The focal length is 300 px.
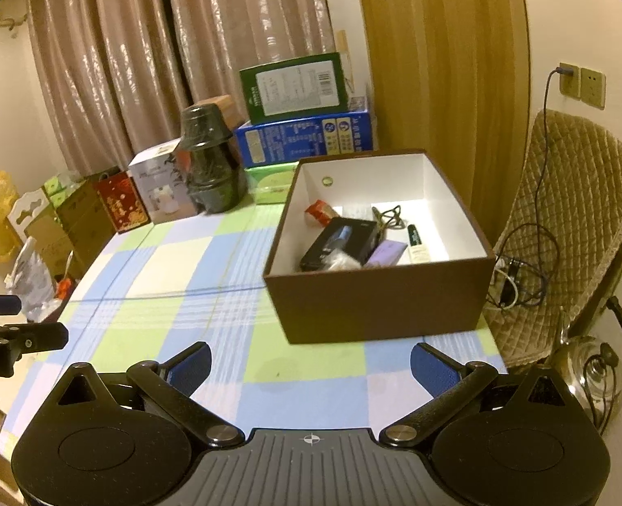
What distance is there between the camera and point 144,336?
1.395 feet

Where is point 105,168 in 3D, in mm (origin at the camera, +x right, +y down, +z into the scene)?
(-1336, -571, 1614)

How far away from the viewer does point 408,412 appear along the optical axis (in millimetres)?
274

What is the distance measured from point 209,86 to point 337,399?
5.367 feet

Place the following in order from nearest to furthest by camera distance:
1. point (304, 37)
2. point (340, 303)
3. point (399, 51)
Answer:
1. point (340, 303)
2. point (399, 51)
3. point (304, 37)

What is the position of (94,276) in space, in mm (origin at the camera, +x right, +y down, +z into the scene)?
(-522, 47, 599)

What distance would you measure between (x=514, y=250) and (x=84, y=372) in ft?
3.30

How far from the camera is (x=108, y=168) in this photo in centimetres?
160.8

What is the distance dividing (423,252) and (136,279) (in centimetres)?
54.0

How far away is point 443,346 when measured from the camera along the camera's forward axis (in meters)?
0.33

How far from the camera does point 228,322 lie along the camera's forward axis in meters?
0.43

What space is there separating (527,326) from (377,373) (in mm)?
612

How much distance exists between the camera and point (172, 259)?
588 mm

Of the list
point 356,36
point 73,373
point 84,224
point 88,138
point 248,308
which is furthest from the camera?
point 88,138

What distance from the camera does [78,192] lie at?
45.08 inches

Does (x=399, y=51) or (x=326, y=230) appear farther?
(x=399, y=51)

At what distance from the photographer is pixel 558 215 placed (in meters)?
0.58

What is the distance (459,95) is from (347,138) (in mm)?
408

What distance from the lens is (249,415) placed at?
0.30 meters

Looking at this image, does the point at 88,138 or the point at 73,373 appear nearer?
the point at 73,373

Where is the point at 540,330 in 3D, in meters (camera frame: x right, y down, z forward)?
(0.619, 0.197, 0.633)

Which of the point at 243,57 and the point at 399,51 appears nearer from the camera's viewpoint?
the point at 399,51

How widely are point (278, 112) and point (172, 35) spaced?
1.29 meters
